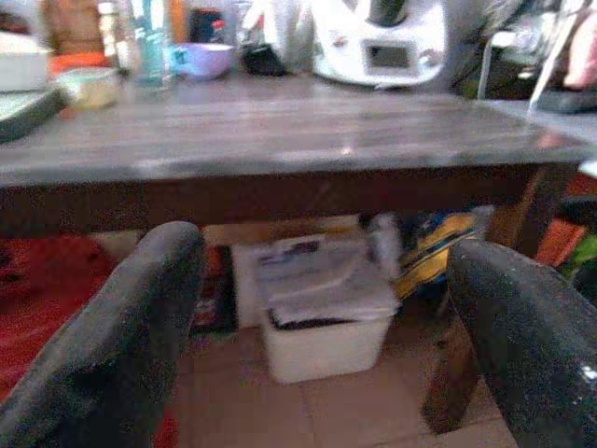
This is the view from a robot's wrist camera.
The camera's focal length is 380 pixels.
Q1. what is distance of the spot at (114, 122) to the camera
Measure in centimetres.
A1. It's 47.7 centimetres away.

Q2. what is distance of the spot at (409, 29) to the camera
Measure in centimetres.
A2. It's 81.0 centimetres away.

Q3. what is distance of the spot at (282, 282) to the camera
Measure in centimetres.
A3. It's 90.6 centimetres away.

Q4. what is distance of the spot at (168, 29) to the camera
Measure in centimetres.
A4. It's 63.5 centimetres away.

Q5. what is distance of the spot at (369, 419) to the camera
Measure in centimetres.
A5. It's 89.1 centimetres away.

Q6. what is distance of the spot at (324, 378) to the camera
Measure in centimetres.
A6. It's 98.3 centimetres away.

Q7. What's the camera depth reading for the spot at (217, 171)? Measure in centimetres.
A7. Roughly 38.5 centimetres from the viewpoint.

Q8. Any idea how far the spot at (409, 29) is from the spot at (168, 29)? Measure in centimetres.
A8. It comes to 49.8 centimetres.

